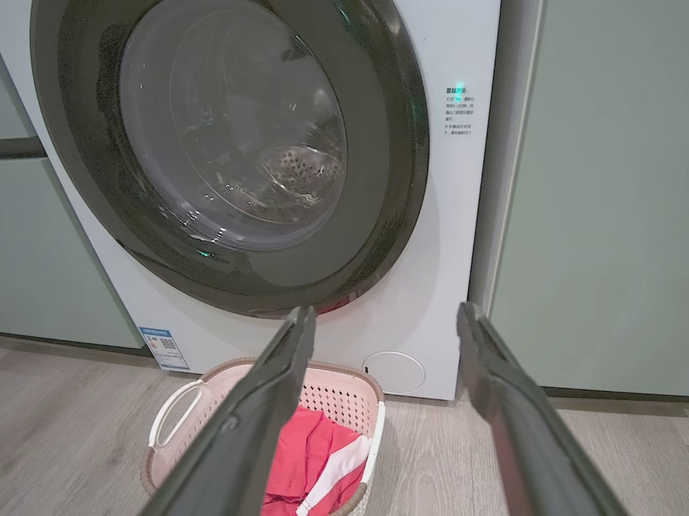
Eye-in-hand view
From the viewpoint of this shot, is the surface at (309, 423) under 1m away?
yes
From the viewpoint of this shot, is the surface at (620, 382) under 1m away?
yes
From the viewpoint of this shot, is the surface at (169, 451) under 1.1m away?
yes
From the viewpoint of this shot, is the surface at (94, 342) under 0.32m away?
no
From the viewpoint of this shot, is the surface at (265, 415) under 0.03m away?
no
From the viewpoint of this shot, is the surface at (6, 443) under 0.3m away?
no
